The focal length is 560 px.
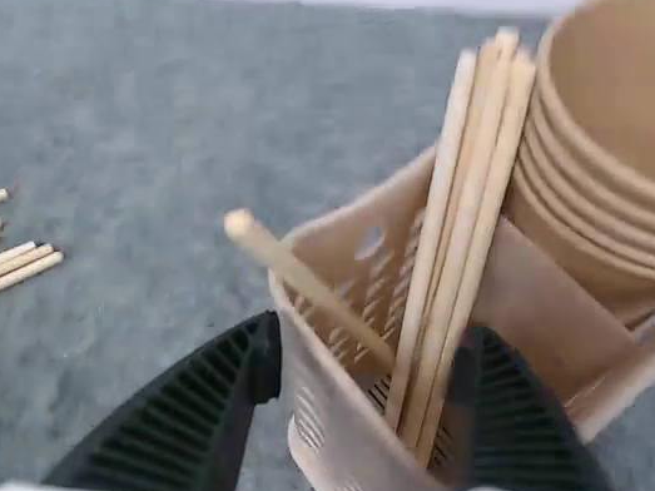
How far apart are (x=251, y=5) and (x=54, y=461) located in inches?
13.02

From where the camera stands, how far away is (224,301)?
0.296 metres

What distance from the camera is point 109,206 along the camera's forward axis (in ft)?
1.065

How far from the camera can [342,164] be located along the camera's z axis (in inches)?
13.57

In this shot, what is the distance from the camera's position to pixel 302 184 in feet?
1.102

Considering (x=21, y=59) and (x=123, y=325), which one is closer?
(x=123, y=325)

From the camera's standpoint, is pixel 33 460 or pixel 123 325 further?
pixel 123 325

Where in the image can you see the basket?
[340, 452]

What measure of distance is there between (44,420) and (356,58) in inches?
11.49

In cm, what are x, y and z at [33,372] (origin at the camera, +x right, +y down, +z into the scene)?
(-14.1, 6.1, 27.4)

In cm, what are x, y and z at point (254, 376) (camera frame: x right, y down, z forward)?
(-1.5, 2.7, 11.6)

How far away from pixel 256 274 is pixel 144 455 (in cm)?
21.9

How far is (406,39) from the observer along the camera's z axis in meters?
0.408

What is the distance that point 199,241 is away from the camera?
31.4 cm

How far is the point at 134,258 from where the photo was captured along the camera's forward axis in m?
0.307

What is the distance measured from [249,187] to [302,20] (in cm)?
15.8

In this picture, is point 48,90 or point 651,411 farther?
point 48,90

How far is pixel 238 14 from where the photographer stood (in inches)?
16.41
